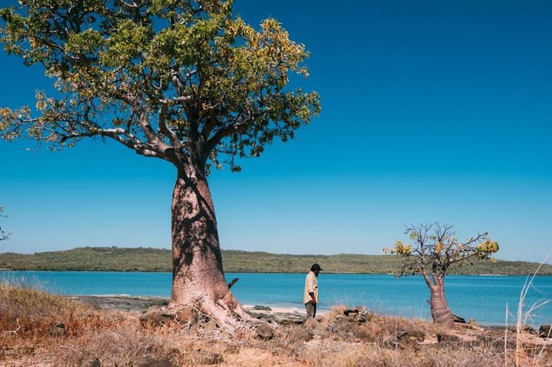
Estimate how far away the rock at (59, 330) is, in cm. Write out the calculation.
Edge pixels: (50, 330), (66, 330)
True span ≈ 28.4 cm
Span in pixels = 66 - 50 = 16 px
Focal length ≈ 490 px
Depth = focal length * true span / span in pixels = 490 * 28.4 / 16 = 869.8 cm
